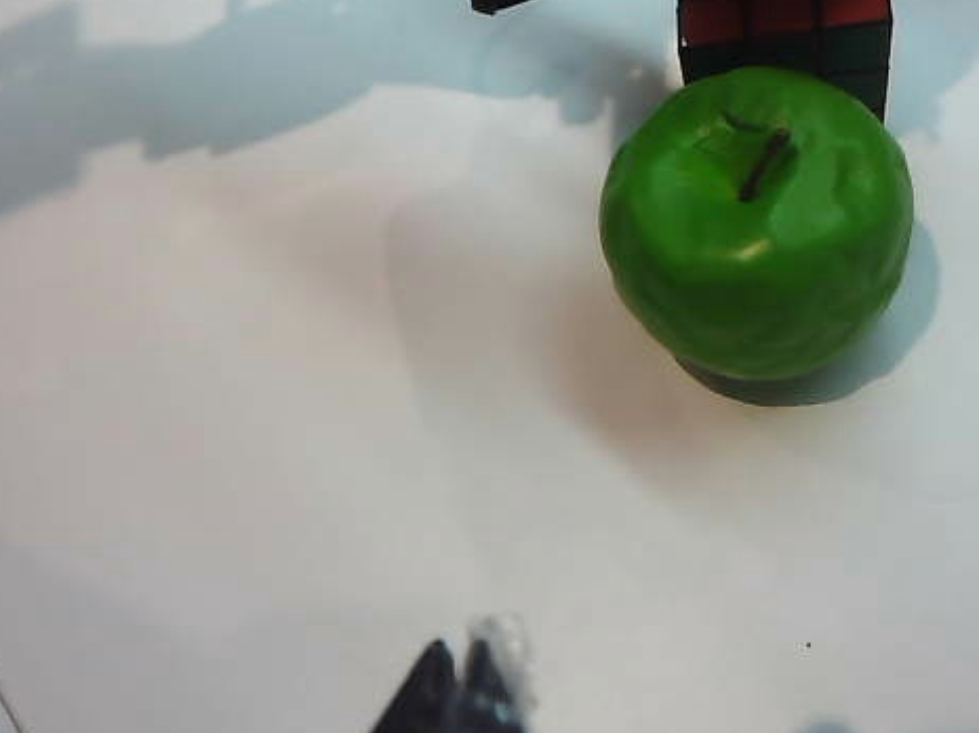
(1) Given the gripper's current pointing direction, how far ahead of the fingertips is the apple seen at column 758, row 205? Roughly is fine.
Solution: Only counting the approach direction, the apple seen at column 758, row 205 is forward of the fingertip plane by 14 cm.
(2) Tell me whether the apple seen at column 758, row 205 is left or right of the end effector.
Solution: To center on the apple seen at column 758, row 205, the arm must translate right.
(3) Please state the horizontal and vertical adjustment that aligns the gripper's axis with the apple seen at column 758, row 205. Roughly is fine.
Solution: The in-plane displacement from the gripper axis to the apple seen at column 758, row 205 amounts to 5 cm right and 2 cm down.
